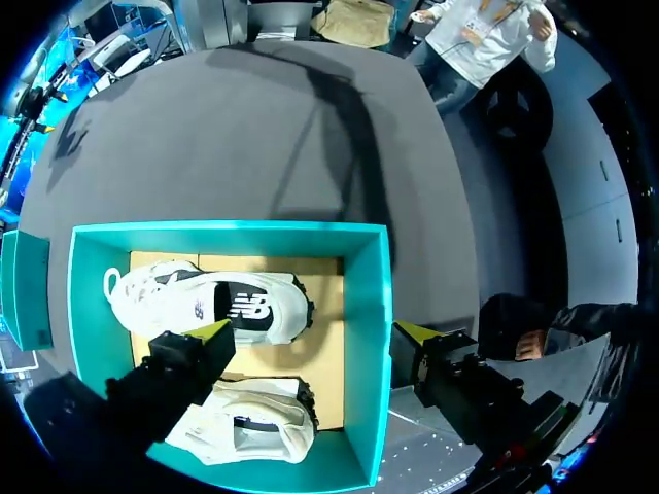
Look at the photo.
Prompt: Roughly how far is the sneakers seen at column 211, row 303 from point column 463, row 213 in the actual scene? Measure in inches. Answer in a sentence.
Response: Measured in 3D, the distance from the sneakers seen at column 211, row 303 to point column 463, row 213 is 17.7 inches.

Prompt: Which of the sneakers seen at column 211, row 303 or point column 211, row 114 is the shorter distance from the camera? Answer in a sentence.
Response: Looking at the sneakers seen at column 211, row 303 and point column 211, row 114, the camera sits closer to the sneakers seen at column 211, row 303.

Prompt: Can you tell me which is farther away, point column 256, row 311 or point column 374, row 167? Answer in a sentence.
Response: Between point column 256, row 311 and point column 374, row 167, the more distant from the lens is point column 374, row 167.

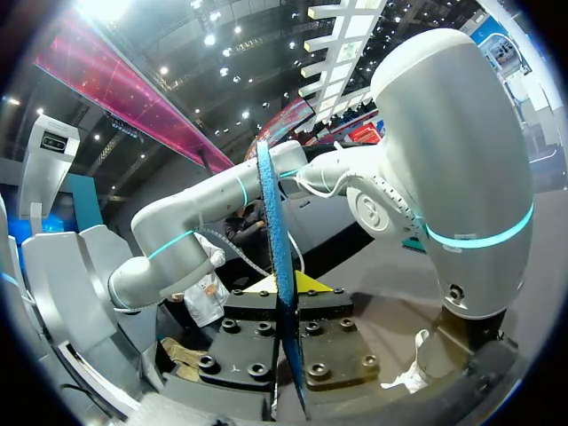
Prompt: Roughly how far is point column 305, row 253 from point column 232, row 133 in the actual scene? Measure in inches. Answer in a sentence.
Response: Measured in 3D, the distance from point column 305, row 253 to point column 232, row 133 is 204.9 inches.

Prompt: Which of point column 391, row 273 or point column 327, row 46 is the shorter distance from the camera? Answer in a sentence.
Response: Looking at point column 391, row 273 and point column 327, row 46, the camera sits closer to point column 391, row 273.

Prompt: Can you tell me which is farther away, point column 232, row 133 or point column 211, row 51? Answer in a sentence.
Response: Between point column 232, row 133 and point column 211, row 51, the more distant from the lens is point column 232, row 133.

